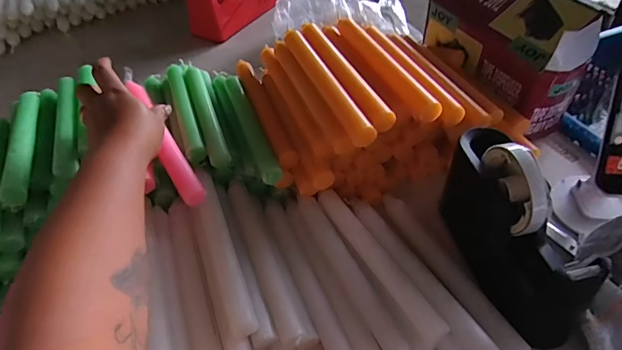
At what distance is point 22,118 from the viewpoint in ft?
1.616

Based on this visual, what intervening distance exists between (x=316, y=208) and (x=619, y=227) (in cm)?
29.1

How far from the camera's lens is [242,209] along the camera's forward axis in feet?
1.506

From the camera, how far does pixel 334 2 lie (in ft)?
2.334

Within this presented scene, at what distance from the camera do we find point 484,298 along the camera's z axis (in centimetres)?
38.6

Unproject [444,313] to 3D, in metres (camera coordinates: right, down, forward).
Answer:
(0.114, 0.118, 0.361)

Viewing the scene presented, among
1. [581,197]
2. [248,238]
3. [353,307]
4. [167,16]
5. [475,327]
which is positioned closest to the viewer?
[475,327]

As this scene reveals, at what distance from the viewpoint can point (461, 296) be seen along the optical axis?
394 mm

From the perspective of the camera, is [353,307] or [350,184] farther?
[350,184]

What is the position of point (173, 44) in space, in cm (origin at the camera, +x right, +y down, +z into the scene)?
(-27.5, -26.0, 84.4)

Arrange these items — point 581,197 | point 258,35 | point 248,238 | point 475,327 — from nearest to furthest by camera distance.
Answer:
point 475,327 → point 248,238 → point 581,197 → point 258,35

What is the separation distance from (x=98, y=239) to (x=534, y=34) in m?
0.513

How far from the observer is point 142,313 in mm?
270

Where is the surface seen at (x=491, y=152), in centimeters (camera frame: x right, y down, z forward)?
(16.4, -2.1, 38.5)

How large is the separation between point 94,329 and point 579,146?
0.582 m

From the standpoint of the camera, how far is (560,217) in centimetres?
46.5

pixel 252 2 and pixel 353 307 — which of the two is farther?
pixel 252 2

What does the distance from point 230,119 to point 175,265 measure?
208 mm

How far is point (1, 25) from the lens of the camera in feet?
2.674

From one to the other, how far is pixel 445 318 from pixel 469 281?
0.191 feet

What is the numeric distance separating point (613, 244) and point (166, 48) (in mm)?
788

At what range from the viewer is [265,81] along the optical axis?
0.558m

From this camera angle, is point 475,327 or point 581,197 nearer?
point 475,327
